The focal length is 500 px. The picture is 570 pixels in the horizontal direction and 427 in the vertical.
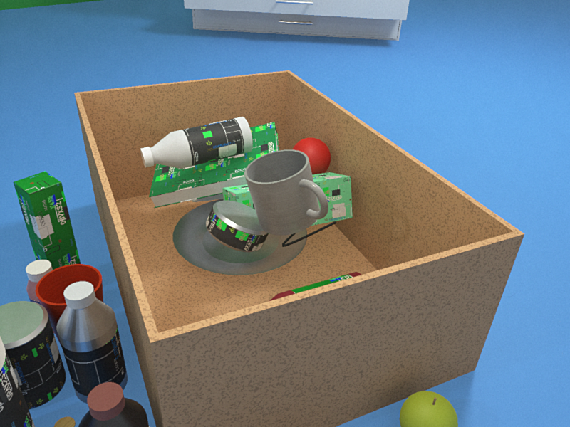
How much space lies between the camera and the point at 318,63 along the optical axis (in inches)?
70.51

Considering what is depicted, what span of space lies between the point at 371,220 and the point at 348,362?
1.068 ft

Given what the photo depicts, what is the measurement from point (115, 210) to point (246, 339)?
0.220m

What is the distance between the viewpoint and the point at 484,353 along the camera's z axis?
68.6 centimetres

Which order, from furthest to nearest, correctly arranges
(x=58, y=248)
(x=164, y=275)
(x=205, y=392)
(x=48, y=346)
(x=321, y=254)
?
(x=321, y=254) > (x=164, y=275) > (x=58, y=248) > (x=48, y=346) > (x=205, y=392)

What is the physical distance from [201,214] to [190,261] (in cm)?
14.4

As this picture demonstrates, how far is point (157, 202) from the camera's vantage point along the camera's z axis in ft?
2.701

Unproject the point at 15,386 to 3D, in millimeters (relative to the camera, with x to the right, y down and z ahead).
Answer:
(-255, 164, 475)

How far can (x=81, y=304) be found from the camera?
53.2 cm

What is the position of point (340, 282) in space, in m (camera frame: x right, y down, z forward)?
(0.052, 0.063, 0.463)

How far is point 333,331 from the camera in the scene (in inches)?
19.17

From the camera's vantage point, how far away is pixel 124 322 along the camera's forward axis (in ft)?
2.328

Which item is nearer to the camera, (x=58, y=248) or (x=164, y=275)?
(x=58, y=248)

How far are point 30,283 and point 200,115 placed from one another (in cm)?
44.6

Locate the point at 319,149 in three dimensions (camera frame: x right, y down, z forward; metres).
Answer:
(0.058, -0.107, 0.842)

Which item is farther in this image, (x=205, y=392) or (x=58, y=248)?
(x=58, y=248)

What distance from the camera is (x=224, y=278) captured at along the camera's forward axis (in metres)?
0.791

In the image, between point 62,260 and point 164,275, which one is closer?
point 62,260

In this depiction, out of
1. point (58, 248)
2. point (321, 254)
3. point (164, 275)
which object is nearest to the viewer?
point (58, 248)

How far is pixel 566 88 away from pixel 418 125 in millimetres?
672

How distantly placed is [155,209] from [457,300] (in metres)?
0.597

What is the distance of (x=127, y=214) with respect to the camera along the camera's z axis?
932mm

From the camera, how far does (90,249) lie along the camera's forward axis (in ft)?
2.774
